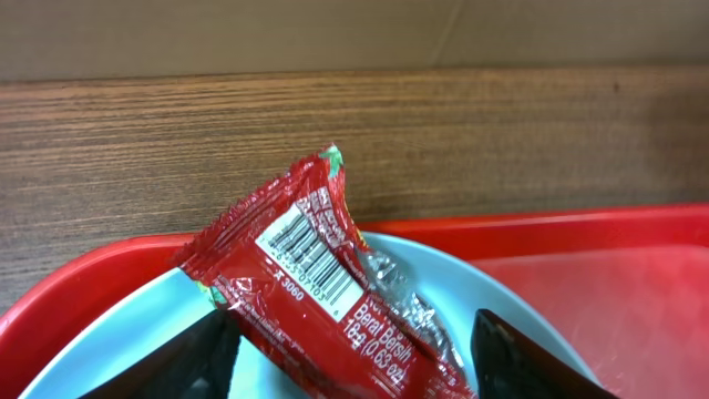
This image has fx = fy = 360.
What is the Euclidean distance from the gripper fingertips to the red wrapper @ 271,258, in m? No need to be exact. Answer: ~0.03 m.
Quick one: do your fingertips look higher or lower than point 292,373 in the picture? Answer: Higher.
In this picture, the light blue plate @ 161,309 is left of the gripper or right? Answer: Left.
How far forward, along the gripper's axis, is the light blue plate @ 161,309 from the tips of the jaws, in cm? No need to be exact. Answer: ~1 cm.
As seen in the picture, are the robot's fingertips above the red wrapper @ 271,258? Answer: No.
